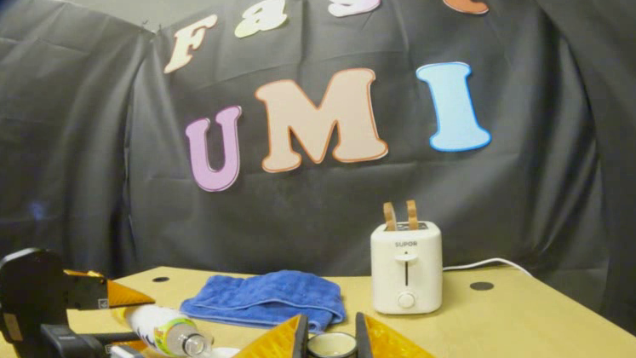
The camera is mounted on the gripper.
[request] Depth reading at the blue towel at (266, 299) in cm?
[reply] 44.0 centimeters
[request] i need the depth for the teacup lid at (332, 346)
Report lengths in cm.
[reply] 10.8 centimeters
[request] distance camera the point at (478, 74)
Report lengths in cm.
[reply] 62.8 centimeters
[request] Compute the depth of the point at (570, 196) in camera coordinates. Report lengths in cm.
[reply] 45.2 centimeters
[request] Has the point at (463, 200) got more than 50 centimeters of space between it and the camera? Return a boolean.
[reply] True
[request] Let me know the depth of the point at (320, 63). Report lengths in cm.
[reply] 83.5 centimeters
